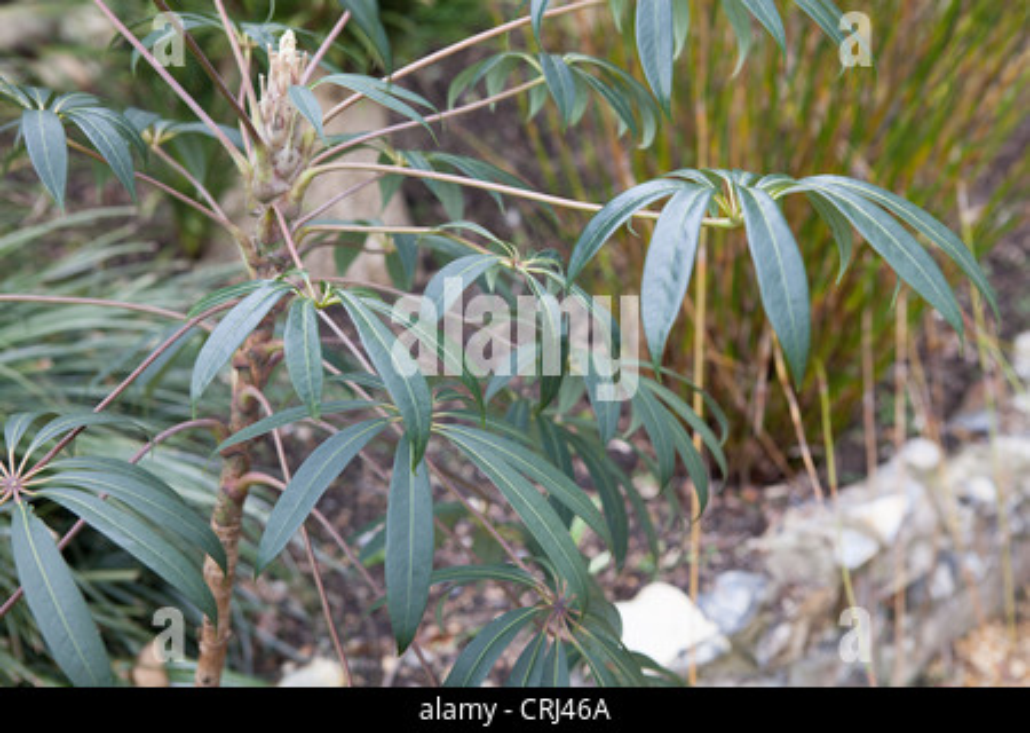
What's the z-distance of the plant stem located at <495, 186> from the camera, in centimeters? 84 cm
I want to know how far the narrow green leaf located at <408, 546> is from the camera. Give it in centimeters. 76 cm
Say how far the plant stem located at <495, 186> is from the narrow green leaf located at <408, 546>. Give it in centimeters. 23 cm
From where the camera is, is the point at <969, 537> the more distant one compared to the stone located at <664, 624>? yes
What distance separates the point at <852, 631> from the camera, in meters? 1.58 m
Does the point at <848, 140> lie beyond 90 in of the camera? no
